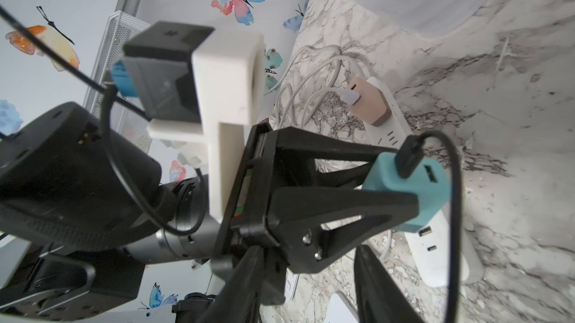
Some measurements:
If the camera were level and pointing due south, would the teal charger near (428, 183) be toward the east or west?
Answer:
west
To get the teal charger near (428, 183) out of the picture by the longest sideways route, do I slide it left or right?
Answer:
left
Suppose a lens blur is added that grows stronger with distance from the camera. Which of the power strip near (428, 242) or the teal charger near (428, 183) would be more blurred?
Answer:
the power strip
